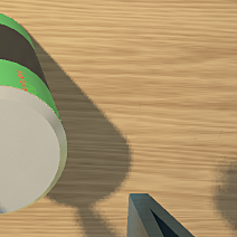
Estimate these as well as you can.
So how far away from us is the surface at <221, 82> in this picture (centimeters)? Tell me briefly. Measured from the camera, the surface at <221, 82> is 38.1 centimeters away.
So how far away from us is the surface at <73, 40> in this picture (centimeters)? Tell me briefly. Measured from the camera, the surface at <73, 40> is 33.7 centimeters away.
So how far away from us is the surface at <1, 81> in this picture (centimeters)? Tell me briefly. Measured from the camera, the surface at <1, 81> is 21.7 centimeters away.
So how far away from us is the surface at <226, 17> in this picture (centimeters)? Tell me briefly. Measured from the camera, the surface at <226, 17> is 35.9 centimeters away.
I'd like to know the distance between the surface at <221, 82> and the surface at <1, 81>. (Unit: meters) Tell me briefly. As the crow flies, the surface at <221, 82> to the surface at <1, 81> is 0.202 meters.
